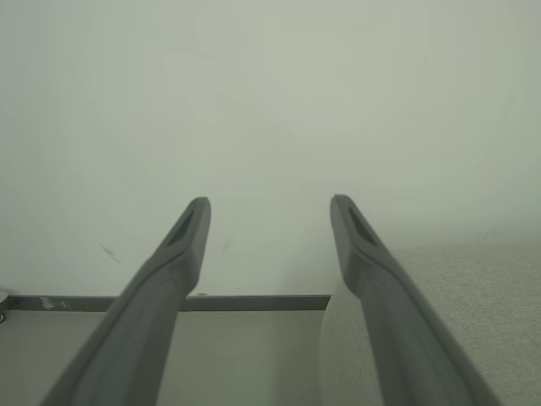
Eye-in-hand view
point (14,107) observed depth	525 millimeters.
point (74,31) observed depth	477 millimeters.
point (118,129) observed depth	544 millimeters.
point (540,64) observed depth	493 millimeters.
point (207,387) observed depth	572 millimeters.
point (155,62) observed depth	498 millimeters.
